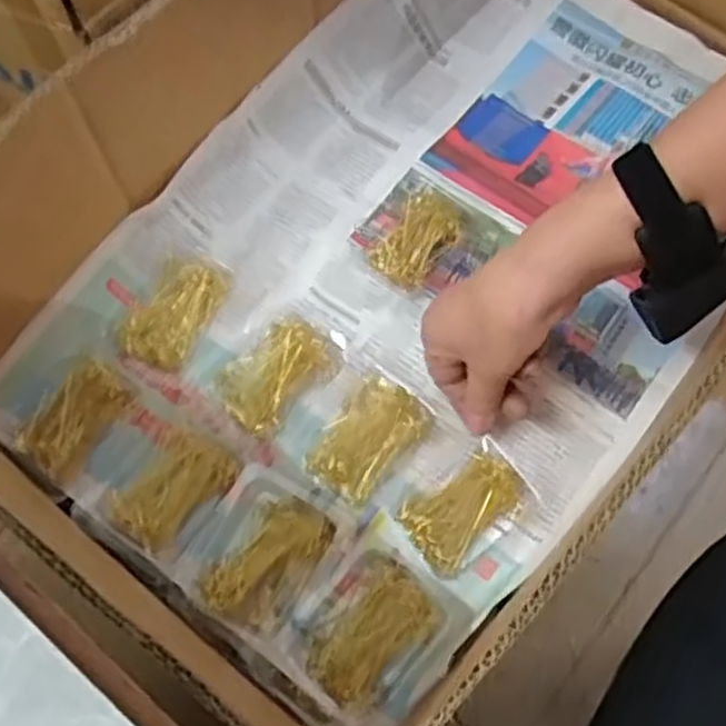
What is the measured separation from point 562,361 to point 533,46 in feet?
0.904

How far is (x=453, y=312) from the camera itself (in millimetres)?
448

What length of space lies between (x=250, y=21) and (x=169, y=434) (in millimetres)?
269

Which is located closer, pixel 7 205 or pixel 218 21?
pixel 7 205

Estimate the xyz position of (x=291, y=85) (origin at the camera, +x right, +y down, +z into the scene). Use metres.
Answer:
(-0.050, -0.199, 0.607)

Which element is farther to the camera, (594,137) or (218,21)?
(594,137)

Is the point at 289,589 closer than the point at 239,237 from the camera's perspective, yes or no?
Yes

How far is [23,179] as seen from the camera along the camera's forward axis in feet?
1.528

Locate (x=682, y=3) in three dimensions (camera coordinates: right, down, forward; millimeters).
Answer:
(260, -293, 662)

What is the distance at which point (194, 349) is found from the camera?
22.24 inches

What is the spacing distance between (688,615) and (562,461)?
0.112 meters

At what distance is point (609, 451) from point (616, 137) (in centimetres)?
24.5

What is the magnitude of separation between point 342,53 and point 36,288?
0.900 feet

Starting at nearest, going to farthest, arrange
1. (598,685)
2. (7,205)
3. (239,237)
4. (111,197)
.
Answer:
(7,205), (111,197), (239,237), (598,685)

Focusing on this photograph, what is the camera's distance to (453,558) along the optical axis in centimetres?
49.5

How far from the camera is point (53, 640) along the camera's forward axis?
27.1cm

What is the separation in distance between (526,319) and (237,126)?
0.888 feet

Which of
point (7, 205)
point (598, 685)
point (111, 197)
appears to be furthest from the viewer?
point (598, 685)

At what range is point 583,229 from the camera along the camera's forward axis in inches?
15.74

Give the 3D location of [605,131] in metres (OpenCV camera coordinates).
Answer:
(0.182, -0.173, 0.615)

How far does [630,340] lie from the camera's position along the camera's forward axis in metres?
0.543

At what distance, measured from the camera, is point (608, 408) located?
0.533m

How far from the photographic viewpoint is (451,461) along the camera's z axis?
20.72 inches
